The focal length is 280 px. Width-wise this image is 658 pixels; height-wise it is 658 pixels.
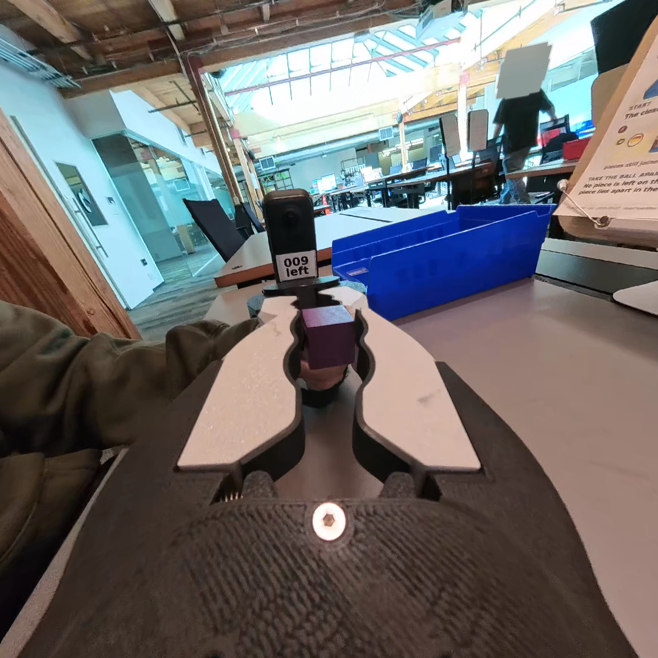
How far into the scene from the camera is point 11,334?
283 millimetres

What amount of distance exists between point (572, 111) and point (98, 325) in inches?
249.37

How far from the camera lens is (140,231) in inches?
192.53

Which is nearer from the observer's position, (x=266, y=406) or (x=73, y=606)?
(x=73, y=606)

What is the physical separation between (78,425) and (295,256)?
0.987 feet

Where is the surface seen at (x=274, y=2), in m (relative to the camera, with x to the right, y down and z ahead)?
(-0.704, -4.211, 3.557)

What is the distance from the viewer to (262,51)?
4.056 metres

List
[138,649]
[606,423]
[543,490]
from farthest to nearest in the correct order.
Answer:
[606,423]
[543,490]
[138,649]

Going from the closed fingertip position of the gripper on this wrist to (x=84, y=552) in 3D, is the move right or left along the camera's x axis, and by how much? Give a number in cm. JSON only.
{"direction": "left", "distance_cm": 4.4}

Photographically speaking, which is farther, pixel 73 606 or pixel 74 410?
pixel 74 410

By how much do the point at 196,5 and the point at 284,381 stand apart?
18.978ft

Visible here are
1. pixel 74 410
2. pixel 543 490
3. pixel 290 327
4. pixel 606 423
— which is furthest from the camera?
pixel 74 410

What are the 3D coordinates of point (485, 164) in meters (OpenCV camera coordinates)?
(1.674, -1.762, 2.953)

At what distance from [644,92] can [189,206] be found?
1.312 m

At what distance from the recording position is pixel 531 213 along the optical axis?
14.93 inches

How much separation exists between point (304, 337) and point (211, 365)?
5.4 centimetres

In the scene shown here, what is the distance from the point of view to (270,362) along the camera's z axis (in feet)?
0.304

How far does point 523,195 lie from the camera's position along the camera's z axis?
2283mm

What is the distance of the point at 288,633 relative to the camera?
3.8 centimetres

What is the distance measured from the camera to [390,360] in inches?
3.71

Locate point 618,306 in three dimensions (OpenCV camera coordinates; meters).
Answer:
(0.336, -0.026, 0.320)

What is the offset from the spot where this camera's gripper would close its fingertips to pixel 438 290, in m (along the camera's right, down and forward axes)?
(0.161, -0.049, 0.262)

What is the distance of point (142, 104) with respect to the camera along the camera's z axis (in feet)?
15.441

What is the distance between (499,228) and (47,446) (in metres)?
0.599

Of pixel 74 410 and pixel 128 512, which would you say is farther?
pixel 74 410

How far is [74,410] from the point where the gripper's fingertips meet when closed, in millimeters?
326

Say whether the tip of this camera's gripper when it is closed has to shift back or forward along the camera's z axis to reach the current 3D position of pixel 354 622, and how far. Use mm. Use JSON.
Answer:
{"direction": "back", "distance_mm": 105}
